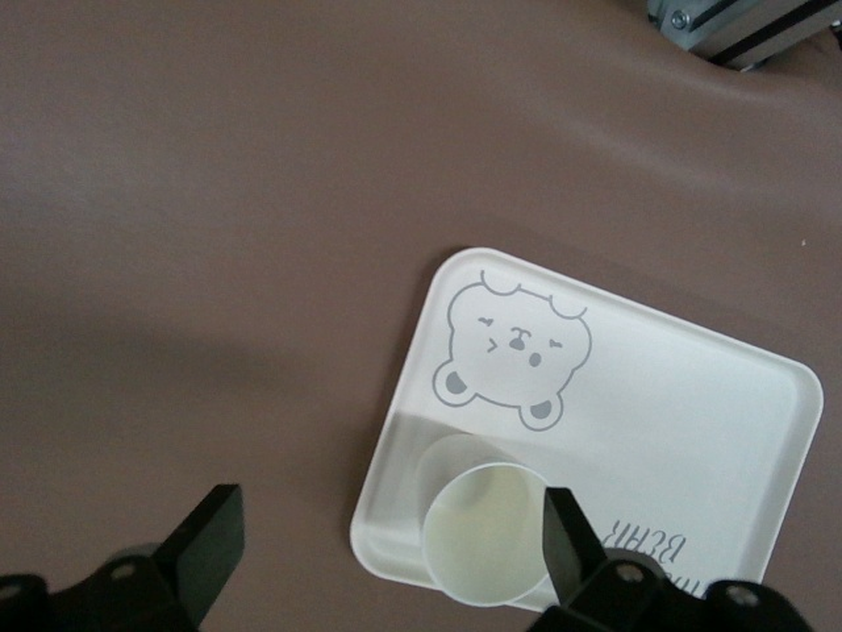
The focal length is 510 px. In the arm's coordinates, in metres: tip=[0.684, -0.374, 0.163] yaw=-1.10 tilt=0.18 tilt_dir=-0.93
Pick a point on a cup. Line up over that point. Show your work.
Cup: pixel (480, 497)
Spot straight below the gripper: (363, 405)
Offset right in the image ≈ 0.075 m
Offset up in the image ≈ -0.064 m
Image right, in the arm's axes = (cos(yaw), sin(yaw)) = (cos(-1.10), sin(-1.10)) = (0.454, -0.891)
Image up, in the arm's axes = (-sin(yaw), cos(yaw)) = (0.891, 0.454)
Move = offset right × image right + offset up × image up = 0.075 × (0.454, -0.891) + (-0.064) × (0.891, 0.454) = (-0.023, -0.096) m
Target = tip + move = (0.684, -0.374) + (-0.023, -0.096) = (0.661, -0.470) m
Length of the move = √((-0.023)² + (-0.096)²) = 0.099 m
Lined up before the move (within 0.02 m)? 0.099 ≥ 0.02, so no
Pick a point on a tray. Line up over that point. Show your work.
Tray: pixel (676, 427)
Spot straight below the gripper: (363, 405)
Offset right in the image ≈ 0.222 m
Offset up in the image ≈ -0.029 m
Image right, in the arm's axes = (cos(yaw), sin(yaw)) = (cos(-1.10), sin(-1.10)) = (0.454, -0.891)
Image up, in the arm's axes = (-sin(yaw), cos(yaw)) = (0.891, 0.454)
Move = offset right × image right + offset up × image up = 0.222 × (0.454, -0.891) + (-0.029) × (0.891, 0.454) = (0.075, -0.211) m
Target = tip + move = (0.684, -0.374) + (0.075, -0.211) = (0.759, -0.585) m
Length of the move = √(0.075² + (-0.211)²) = 0.224 m
Lined up before the move (within 0.02 m)? 0.224 ≥ 0.02, so no
